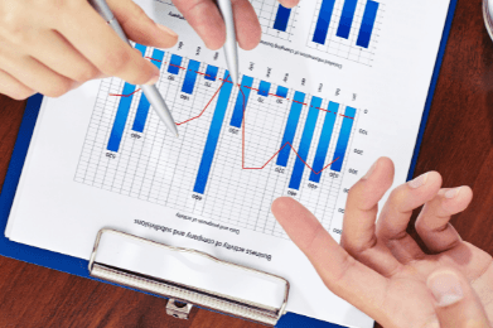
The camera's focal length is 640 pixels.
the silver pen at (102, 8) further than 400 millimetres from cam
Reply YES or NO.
NO

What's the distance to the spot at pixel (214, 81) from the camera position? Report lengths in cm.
Roughly 40.1 centimetres from the viewpoint.

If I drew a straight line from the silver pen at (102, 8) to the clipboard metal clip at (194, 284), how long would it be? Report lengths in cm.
It's about 18.3 centimetres.

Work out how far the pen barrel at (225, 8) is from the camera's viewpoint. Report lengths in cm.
Maybe 36.3 centimetres.

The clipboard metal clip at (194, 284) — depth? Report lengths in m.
Approximately 0.398 metres.

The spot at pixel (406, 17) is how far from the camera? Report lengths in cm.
It's roughly 40.8 centimetres from the lens.

